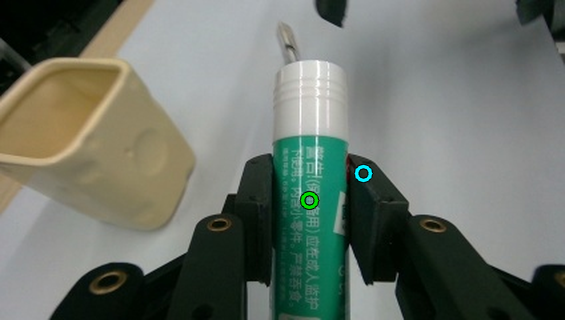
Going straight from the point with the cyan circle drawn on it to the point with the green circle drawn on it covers 0.018 meters.
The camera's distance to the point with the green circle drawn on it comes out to 0.083 meters.
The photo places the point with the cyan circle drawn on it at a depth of 0.086 meters.
